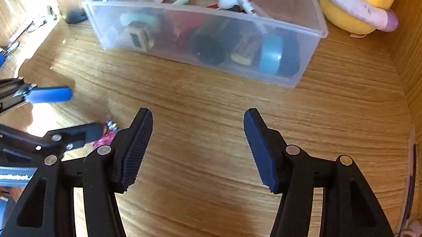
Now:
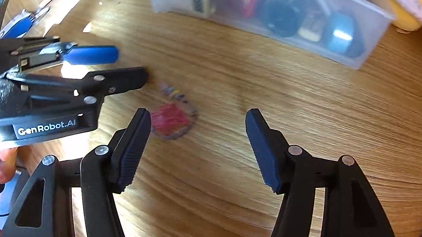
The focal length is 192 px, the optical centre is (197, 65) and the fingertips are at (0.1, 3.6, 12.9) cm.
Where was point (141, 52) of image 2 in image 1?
[91, 88]
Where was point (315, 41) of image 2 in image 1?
[247, 65]
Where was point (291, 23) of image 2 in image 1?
[217, 52]
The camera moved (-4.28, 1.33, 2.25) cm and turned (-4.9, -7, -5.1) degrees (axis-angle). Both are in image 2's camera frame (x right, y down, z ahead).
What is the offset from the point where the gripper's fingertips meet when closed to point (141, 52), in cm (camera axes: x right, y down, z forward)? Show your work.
In image 1: (91, 88)
Lens distortion: too large to triangulate
Depth ~ 19.6 cm
Right of the camera ~ -5.9 cm
Down from the camera ~ -1.3 cm
From the fingertips = (right, down, depth) - fingertips = (-5.9, -1.3, 19.6) - (0.1, 3.6, 12.9) = (-6.0, -4.9, 6.7) cm
Between the fingers? no
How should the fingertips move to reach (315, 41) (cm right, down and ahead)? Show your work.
In image 1: (247, 65)
Lens distortion: too large to triangulate
Depth ~ 15.7 cm
Right of the camera ~ 11.3 cm
Down from the camera ~ -2.2 cm
From the fingertips = (right, down, depth) - fingertips = (11.3, -2.2, 15.7) - (0.1, 3.6, 12.9) = (11.2, -5.8, 2.8) cm
Between the fingers? no
